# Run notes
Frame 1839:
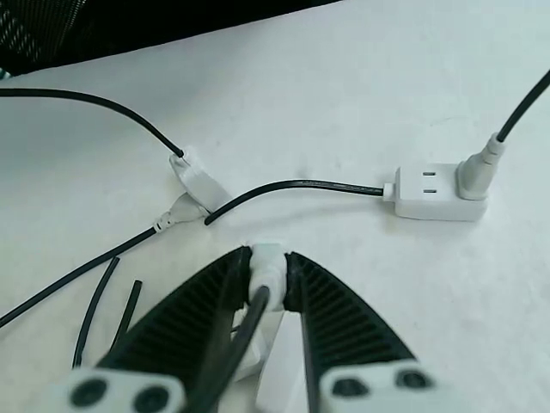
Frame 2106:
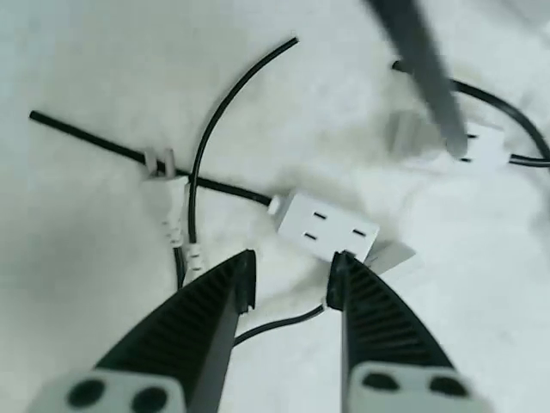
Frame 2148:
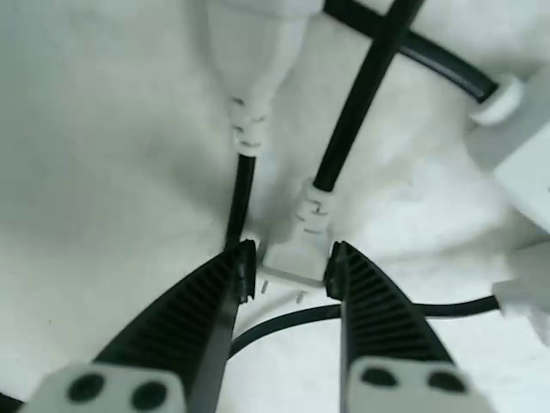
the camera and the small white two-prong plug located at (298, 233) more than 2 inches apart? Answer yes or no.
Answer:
yes
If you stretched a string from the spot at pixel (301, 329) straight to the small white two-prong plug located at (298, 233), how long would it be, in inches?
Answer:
I get 2.3 inches.
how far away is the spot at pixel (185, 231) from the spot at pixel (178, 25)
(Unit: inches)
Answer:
Just about 2.5 inches.
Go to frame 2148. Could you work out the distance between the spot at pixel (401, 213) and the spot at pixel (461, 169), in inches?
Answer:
About 0.8 inches apart.
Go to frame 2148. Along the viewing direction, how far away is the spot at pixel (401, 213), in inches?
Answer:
About 4.8 inches.
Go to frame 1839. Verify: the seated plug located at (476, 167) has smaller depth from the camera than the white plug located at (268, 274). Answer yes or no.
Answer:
no
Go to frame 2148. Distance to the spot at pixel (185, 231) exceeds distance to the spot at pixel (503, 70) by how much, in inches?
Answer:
Around 1.4 inches deeper.
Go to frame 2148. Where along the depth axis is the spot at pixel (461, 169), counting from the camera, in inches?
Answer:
Roughly 4.4 inches from the viewpoint.
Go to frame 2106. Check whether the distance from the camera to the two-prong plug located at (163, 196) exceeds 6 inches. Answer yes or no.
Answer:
yes
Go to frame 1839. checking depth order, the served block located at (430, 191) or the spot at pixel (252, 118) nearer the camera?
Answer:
The closer one is the served block located at (430, 191).
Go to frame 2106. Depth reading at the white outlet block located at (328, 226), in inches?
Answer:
7.9 inches from the camera.
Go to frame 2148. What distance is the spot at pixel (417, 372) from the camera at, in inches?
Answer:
That's 3.0 inches.
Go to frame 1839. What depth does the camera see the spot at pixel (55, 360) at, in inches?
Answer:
9.8 inches.
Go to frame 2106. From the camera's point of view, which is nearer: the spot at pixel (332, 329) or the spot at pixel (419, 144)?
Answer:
That would be the spot at pixel (419, 144).
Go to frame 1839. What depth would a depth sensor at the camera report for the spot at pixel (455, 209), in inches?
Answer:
9.0 inches.
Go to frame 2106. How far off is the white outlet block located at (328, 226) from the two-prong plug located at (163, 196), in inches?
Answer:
Best guess: 3.6 inches.
